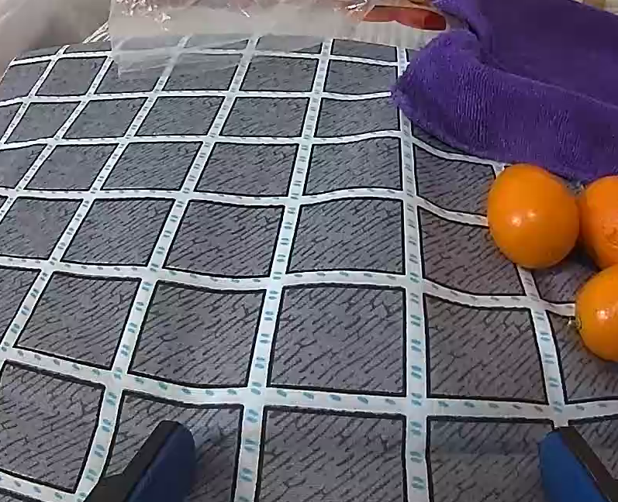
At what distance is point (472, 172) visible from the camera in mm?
189

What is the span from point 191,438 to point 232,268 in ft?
0.20

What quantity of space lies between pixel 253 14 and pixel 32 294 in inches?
8.44

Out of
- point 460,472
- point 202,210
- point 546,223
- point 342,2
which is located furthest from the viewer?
point 342,2

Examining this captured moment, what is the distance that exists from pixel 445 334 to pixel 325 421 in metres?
0.04

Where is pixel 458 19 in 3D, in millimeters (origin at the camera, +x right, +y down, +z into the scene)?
(81, -136, 242)

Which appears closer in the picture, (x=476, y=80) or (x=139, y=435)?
(x=139, y=435)

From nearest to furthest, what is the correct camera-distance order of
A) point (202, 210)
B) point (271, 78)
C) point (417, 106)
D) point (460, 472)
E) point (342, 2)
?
1. point (460, 472)
2. point (202, 210)
3. point (417, 106)
4. point (271, 78)
5. point (342, 2)

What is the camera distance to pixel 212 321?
14.0cm

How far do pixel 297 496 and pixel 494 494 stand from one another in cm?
4.8

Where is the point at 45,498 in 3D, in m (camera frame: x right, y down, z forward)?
(-0.070, 0.060, 0.096)

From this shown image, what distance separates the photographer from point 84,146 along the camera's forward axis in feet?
0.68

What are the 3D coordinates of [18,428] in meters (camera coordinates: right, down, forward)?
(-0.084, 0.046, 0.110)

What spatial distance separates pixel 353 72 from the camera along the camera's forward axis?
241 millimetres

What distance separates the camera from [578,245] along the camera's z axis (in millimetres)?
157

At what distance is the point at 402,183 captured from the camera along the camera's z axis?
0.566ft

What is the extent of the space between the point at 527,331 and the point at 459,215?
5.4cm

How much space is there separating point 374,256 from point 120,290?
3.28 inches

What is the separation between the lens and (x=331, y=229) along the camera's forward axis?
16.1cm

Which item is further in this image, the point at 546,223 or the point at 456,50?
the point at 456,50

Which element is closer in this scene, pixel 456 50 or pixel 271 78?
pixel 456 50

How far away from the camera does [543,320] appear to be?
0.444ft

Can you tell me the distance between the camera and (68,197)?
18.2 centimetres
